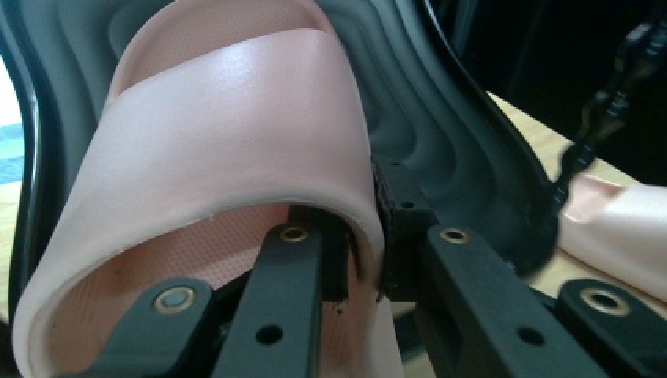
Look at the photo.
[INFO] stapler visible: N
[INFO] pixel (461, 244) camera distance (centimeters): 7
[INFO] pink slipper position in the image: (238, 118)
